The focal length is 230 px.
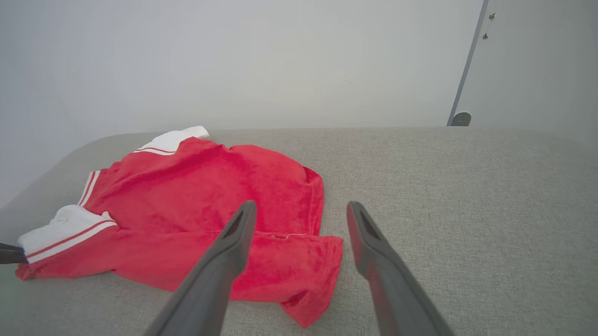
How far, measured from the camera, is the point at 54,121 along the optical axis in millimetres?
833

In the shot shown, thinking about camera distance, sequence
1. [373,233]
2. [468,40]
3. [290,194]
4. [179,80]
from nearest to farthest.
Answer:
[373,233] < [290,194] < [468,40] < [179,80]

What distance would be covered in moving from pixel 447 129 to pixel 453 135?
0.066 ft

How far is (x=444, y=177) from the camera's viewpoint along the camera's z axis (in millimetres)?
298

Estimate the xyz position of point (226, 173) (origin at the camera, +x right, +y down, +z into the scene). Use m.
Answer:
(-0.106, 0.009, 0.340)

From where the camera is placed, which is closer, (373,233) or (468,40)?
(373,233)

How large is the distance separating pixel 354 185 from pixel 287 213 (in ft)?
0.320

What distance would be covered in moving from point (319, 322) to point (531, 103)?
0.745 metres

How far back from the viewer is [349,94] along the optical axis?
566 millimetres

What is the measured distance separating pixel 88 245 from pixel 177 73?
495 mm

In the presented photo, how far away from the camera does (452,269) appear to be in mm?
214

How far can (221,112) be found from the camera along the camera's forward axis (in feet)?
2.209

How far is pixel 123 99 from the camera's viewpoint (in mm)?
717

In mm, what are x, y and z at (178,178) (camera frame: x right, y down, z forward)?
(-183, 18, 352)

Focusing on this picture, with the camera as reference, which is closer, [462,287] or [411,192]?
[462,287]

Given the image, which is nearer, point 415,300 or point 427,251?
point 415,300

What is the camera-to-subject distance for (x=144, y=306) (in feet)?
0.773

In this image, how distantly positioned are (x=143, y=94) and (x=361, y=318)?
2.610 ft

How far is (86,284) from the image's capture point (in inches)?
10.50

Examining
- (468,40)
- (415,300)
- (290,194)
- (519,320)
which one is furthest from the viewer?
(468,40)

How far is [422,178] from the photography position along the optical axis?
30.0 cm

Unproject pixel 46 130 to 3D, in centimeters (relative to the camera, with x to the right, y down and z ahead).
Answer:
(-93.5, -13.6, 81.2)

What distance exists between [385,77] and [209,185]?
0.443 meters
